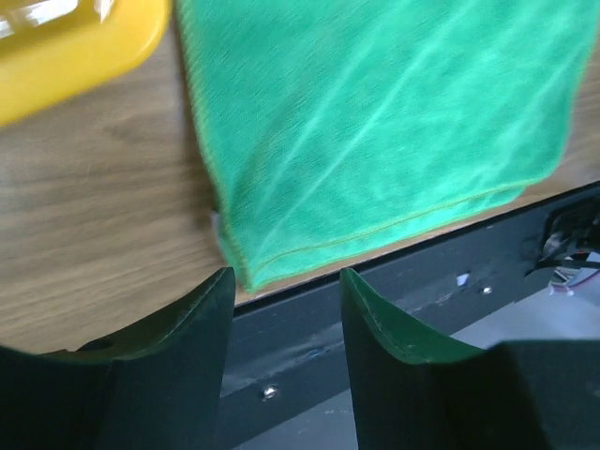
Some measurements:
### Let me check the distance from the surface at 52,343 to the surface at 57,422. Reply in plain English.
About 15.9 centimetres apart.

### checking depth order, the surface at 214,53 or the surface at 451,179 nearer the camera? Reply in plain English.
The nearer one is the surface at 214,53.

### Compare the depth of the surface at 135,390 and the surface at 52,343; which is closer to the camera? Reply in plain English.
I'd say the surface at 135,390.

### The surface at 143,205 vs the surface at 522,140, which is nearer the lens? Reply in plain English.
The surface at 143,205 is closer.

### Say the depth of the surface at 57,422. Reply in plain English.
I'd estimate 4.7 centimetres.

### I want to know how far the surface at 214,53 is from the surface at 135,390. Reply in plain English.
It's about 13.5 centimetres.

